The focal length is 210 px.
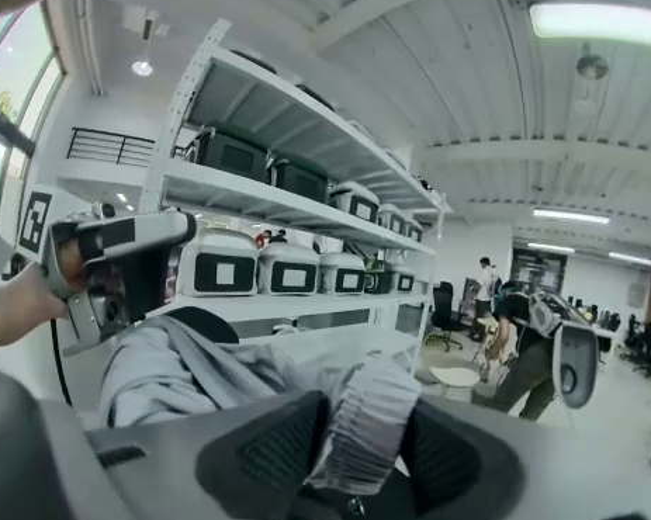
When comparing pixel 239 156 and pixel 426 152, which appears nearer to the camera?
pixel 239 156

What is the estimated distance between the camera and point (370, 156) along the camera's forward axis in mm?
1164

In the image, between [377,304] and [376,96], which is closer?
[377,304]

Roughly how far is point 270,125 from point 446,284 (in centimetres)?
358.3

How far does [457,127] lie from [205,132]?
2.474 m

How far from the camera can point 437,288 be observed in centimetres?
342.8

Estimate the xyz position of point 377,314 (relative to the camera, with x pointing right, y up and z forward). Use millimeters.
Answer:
(563, -593, 2218)

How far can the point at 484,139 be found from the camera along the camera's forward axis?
76.05 inches

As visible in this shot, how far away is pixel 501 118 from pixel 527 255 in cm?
421.0

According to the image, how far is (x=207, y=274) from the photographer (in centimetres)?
77.5

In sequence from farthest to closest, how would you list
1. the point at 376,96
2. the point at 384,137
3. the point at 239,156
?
1. the point at 384,137
2. the point at 376,96
3. the point at 239,156

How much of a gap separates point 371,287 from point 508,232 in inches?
184.95

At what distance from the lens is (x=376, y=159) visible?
1.179 meters

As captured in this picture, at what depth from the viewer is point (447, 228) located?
4.967 meters

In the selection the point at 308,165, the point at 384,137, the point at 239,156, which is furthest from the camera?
the point at 384,137

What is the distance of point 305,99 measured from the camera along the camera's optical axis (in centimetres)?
77.9

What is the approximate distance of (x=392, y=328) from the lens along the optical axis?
2.223m

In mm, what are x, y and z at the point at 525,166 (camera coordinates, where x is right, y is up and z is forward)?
(2576, 1360, 2000)

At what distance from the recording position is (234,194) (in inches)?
31.67

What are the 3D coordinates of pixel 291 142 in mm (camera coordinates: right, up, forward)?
(-207, 674, 1175)

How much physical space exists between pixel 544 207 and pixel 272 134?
4.582 meters

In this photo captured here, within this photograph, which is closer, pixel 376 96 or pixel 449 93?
pixel 449 93

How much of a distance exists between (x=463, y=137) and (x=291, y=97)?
2320 mm
